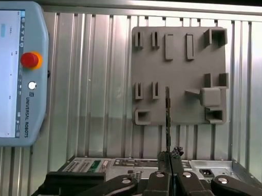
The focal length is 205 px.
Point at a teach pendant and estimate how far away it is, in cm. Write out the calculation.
Position in the image: (13, 73)
Edges: (20, 1), (20, 146)
Apparent size = 146 - 1 = 145 px
True size ≈ 29.4 cm
Distance = focal length * true size / apparent size = 205 * 29.4 / 145 = 41.6 cm
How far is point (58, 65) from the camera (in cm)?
44.7
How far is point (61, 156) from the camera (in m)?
0.441
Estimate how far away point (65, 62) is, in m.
0.448
